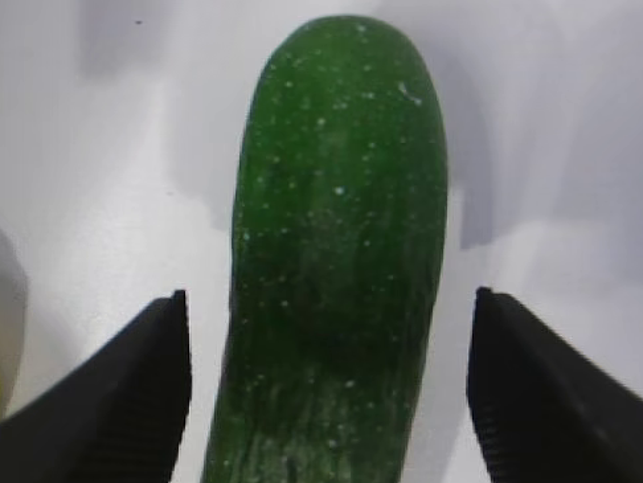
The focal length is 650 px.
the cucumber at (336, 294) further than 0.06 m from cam Yes
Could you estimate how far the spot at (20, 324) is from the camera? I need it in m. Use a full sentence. The range from the camera to the spot at (20, 324) is 0.167 m.
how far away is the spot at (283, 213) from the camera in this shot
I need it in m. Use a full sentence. Relative to the camera, the spot at (283, 213) sits at a depth of 0.122 m.
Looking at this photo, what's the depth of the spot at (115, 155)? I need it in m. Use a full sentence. The spot at (115, 155) has a depth from the camera of 0.161 m.
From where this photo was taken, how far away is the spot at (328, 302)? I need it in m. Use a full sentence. The spot at (328, 302) appears at a camera distance of 0.119 m.
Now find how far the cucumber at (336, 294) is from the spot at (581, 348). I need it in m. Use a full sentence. distance from the spot at (581, 348) to the cucumber at (336, 294) is roughly 0.072 m
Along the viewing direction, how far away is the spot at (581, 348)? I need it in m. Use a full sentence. Looking through the camera, the spot at (581, 348) is about 0.157 m away.
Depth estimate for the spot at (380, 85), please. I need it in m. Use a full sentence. From where the picture was taken, the spot at (380, 85) is about 0.120 m away.
